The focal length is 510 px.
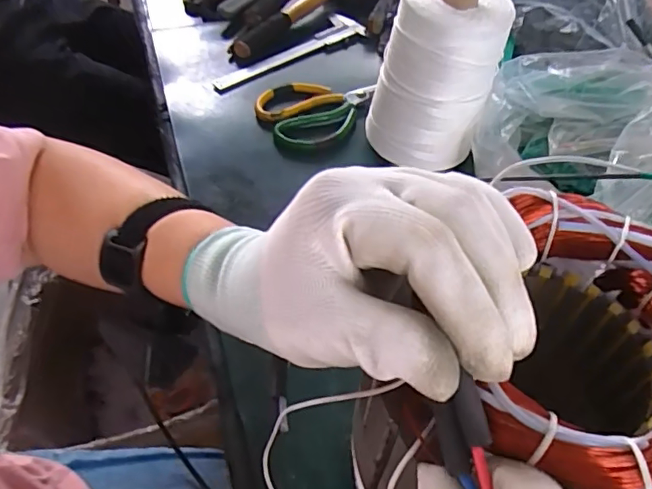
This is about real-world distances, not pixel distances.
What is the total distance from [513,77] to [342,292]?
0.41 m

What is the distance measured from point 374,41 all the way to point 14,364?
0.65m

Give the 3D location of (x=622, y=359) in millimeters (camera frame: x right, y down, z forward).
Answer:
(145, 56, 249)

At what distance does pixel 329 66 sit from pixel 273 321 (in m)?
0.53

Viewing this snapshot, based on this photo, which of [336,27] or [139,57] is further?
[139,57]

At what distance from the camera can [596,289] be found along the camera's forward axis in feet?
0.82

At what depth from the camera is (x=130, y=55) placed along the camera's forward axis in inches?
39.48

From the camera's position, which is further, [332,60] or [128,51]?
[128,51]

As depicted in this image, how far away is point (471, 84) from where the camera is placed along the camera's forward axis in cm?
45.1

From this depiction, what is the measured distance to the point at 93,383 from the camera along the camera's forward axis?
0.99m

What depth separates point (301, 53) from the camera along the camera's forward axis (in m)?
0.66

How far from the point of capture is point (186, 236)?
27.5 centimetres

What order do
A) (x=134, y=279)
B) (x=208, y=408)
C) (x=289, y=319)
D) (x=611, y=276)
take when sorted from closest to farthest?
(x=289, y=319), (x=611, y=276), (x=134, y=279), (x=208, y=408)

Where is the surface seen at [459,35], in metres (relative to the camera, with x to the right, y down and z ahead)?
(0.109, -0.170, 0.414)

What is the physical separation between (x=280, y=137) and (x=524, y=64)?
256mm

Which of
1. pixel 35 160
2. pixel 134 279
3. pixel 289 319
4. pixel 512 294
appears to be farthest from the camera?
pixel 35 160

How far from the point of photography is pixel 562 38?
537mm

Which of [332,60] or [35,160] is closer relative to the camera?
[35,160]

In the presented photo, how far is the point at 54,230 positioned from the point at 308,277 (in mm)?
201

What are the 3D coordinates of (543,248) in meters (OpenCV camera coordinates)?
(0.105, 0.002, 0.245)

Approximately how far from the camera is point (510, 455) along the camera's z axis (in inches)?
6.47

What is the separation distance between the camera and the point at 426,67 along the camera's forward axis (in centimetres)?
44.0

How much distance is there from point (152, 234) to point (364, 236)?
15.2 cm
